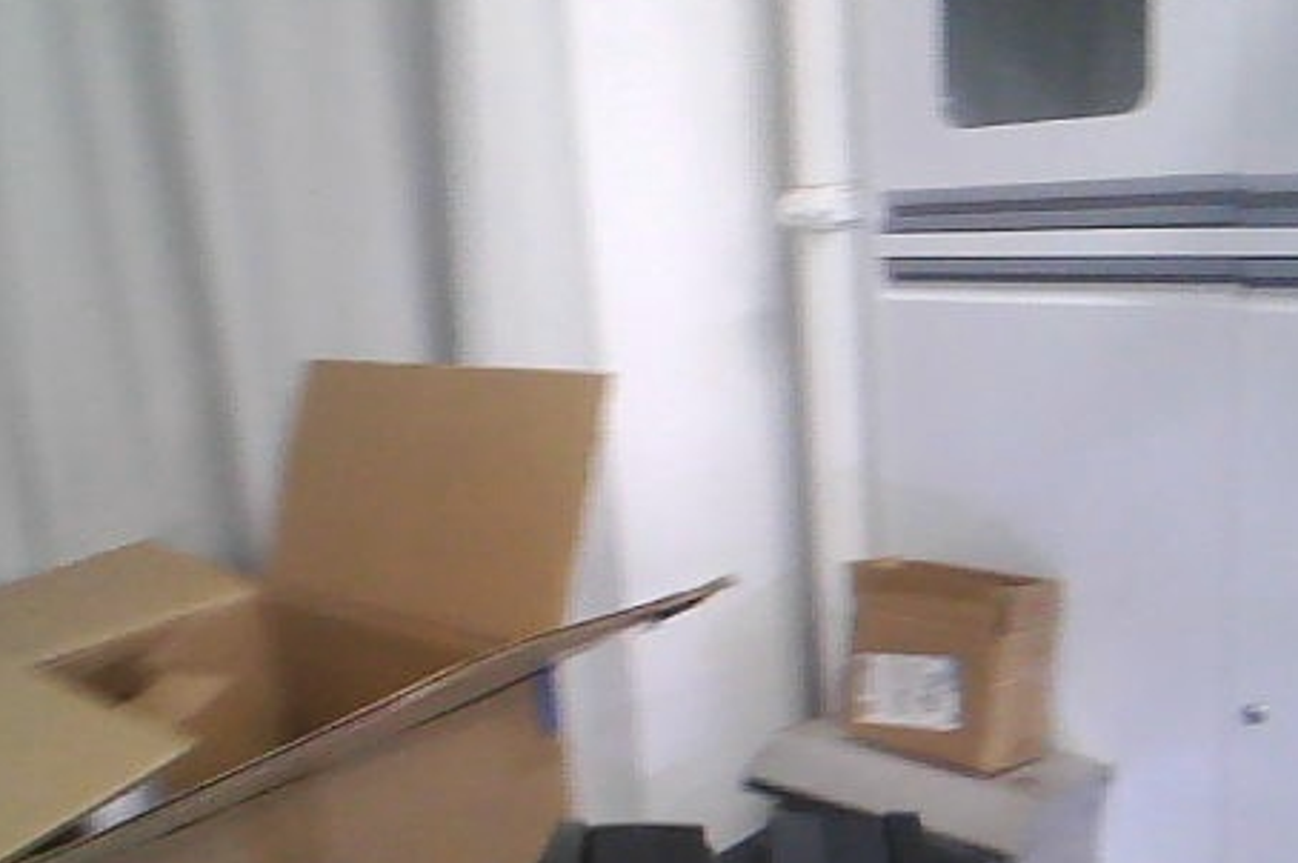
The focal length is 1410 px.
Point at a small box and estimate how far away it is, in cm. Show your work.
Location: (953, 641)
Edge pixels: (852, 660), (1049, 673)
Apparent size = √((1049 - 852)² + (673 - 660)²) = 197 px
True size ≈ 20.7 cm
Depth = focal length · true size / apparent size = 1410 · 20.7 / 197 = 148.2 cm
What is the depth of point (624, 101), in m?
1.548
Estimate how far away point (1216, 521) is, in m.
1.332
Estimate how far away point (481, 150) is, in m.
1.528
